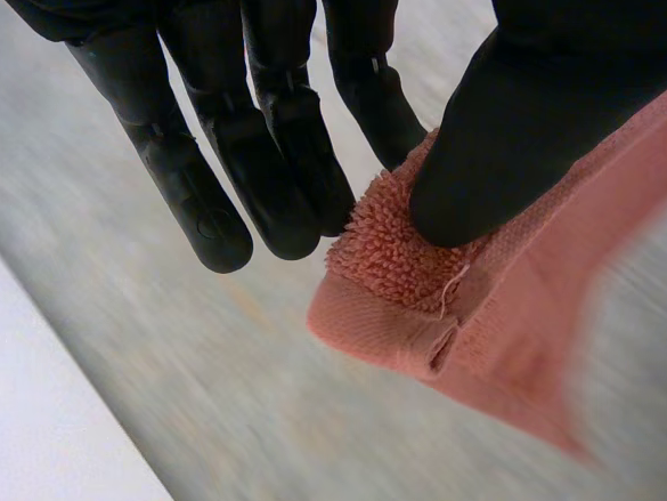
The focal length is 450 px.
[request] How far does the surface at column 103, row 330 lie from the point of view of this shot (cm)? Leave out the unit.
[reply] 61.5
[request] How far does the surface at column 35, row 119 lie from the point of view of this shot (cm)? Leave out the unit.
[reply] 72.7
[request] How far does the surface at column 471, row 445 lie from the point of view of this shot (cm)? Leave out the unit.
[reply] 48.7
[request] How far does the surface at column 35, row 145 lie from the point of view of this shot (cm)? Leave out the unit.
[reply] 71.4
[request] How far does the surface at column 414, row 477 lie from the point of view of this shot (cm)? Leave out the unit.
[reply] 49.0
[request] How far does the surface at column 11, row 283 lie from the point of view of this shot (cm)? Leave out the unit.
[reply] 62.6
